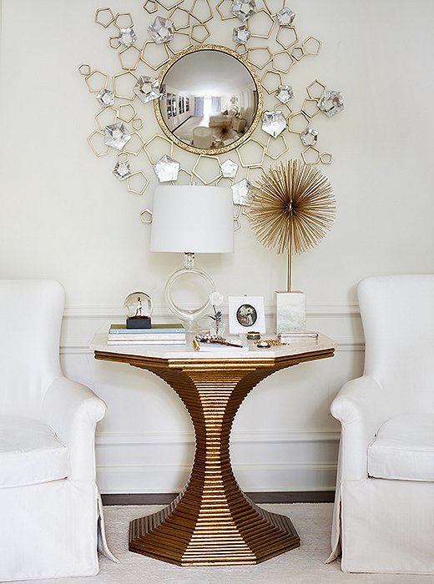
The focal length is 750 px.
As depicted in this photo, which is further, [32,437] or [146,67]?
[146,67]

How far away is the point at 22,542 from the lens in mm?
2400

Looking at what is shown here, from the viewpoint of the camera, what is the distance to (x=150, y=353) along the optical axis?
2.49 meters

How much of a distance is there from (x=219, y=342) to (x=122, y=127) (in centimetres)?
111

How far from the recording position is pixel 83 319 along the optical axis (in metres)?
3.22

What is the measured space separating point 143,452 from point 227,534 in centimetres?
73

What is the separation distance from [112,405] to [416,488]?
1362 mm

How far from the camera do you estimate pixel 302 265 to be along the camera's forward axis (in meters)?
3.25

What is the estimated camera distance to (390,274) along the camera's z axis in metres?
3.28

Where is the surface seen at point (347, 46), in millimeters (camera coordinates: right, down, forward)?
(559, -1052, 3211)

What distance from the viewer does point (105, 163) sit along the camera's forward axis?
3.20 meters

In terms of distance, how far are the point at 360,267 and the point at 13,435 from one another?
1.62 m

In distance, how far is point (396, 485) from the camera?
97.0 inches

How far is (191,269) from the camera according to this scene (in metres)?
2.91

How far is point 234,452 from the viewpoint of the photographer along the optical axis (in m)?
3.26

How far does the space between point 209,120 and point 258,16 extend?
1.64 ft

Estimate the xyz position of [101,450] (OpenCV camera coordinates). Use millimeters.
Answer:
(-497, 683, 3225)

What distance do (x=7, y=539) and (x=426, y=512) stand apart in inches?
53.2

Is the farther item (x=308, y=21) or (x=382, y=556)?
(x=308, y=21)

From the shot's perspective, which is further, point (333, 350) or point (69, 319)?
point (69, 319)

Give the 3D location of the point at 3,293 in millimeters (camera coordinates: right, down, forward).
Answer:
(-827, 5, 2912)
